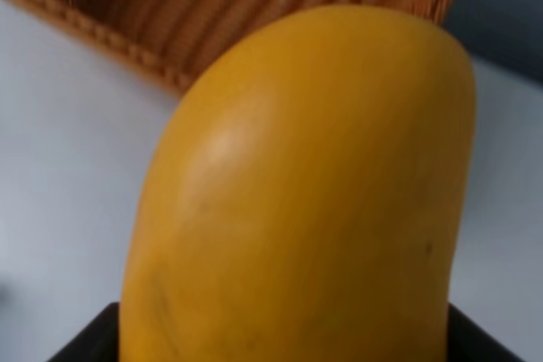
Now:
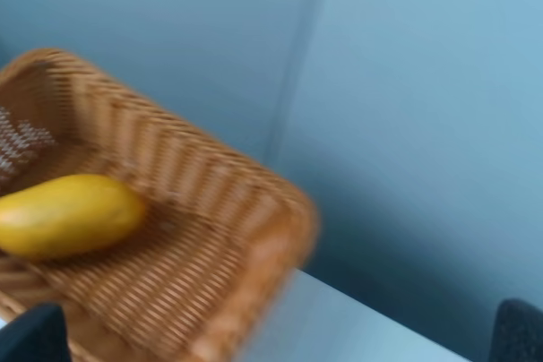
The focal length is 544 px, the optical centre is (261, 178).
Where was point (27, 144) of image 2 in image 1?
out of view
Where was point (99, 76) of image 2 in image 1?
out of view
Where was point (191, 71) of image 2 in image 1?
out of view
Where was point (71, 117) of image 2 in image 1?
out of view
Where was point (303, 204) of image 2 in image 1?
out of view
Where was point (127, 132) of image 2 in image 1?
out of view
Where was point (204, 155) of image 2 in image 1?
out of view
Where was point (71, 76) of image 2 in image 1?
out of view
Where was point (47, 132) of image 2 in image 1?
out of view
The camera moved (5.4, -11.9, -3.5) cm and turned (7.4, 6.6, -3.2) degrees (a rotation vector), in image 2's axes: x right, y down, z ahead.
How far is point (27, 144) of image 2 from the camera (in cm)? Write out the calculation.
Match in image 1: out of view, so can't triangulate
Estimated depth ≈ 53.4 cm
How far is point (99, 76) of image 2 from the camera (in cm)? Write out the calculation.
Match in image 1: out of view, so can't triangulate
Estimated depth ≈ 49.7 cm
